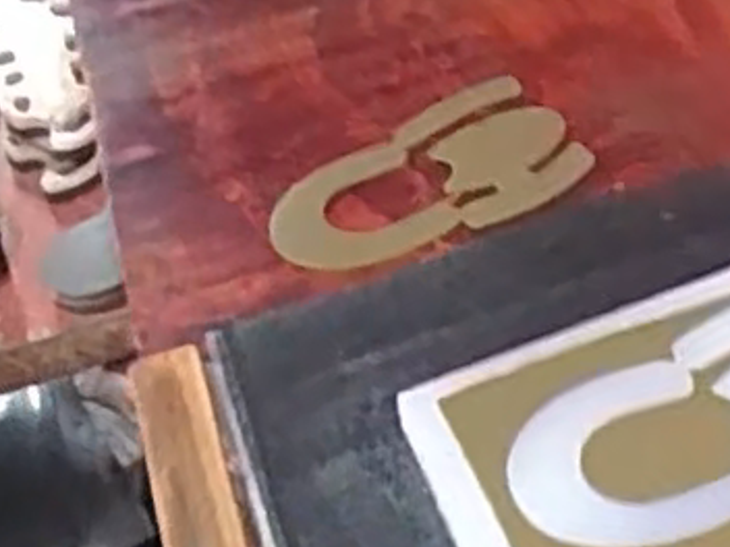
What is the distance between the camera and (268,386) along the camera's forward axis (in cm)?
66.3

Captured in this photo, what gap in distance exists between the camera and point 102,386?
156.0 centimetres

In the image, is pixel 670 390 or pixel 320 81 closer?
pixel 670 390

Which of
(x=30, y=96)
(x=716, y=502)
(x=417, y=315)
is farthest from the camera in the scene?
(x=30, y=96)

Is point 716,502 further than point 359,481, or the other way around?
point 359,481

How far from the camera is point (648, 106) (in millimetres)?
779

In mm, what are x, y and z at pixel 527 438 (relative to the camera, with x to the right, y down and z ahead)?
(67, 68, 580)

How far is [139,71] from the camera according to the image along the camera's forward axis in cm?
88.4

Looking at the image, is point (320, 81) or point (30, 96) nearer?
point (320, 81)

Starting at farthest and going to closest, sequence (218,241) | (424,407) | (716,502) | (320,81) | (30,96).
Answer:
(30,96) → (320,81) → (218,241) → (424,407) → (716,502)

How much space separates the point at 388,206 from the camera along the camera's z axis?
2.483 ft

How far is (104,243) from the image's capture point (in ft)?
3.675

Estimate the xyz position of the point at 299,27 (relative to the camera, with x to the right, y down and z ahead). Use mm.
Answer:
(-41, -155, 877)

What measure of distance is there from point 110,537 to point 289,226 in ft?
2.486

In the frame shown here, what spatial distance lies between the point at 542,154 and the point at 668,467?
247mm

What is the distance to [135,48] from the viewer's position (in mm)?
908

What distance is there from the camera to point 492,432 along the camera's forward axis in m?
0.588

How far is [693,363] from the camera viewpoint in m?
0.597

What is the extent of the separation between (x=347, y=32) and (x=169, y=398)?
316mm

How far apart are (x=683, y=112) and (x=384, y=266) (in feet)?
0.636

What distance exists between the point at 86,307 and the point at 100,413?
51.3cm

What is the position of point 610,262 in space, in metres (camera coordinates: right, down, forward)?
(0.122, -0.006, 0.691)
